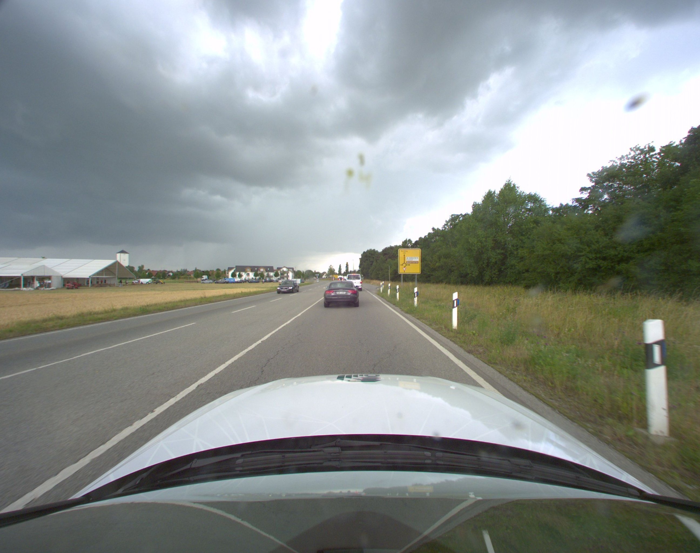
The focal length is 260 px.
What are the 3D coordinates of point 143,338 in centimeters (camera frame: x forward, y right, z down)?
(712, -575, 170)

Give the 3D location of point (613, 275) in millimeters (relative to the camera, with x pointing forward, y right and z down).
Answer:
(13399, 13218, 22)

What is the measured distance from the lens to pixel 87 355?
5.57 meters

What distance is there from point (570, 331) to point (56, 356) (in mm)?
11876

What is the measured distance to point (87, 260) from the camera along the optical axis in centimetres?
7712

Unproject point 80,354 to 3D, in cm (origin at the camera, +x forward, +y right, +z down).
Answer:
(558, -585, 168)

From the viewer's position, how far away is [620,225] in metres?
13.7

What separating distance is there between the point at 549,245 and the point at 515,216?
319 inches

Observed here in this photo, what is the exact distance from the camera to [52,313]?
42.5 ft

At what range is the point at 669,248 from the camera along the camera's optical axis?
11.2 meters

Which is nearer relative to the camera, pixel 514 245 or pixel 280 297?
pixel 280 297

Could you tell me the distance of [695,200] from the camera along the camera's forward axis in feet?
32.9

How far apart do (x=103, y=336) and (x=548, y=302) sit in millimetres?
15326

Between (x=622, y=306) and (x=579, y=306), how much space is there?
1.02 meters

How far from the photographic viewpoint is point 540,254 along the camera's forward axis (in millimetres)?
17957

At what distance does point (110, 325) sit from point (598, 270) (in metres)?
23.0

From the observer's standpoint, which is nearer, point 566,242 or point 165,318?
point 165,318

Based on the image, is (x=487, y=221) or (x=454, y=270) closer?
(x=487, y=221)

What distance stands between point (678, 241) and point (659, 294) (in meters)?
2.73

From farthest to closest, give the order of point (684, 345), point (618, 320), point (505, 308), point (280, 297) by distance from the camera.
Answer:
point (280, 297) → point (505, 308) → point (618, 320) → point (684, 345)

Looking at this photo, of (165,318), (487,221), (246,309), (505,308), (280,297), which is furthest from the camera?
(487,221)

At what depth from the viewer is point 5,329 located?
879 centimetres

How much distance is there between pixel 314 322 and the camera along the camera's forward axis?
29.3 ft
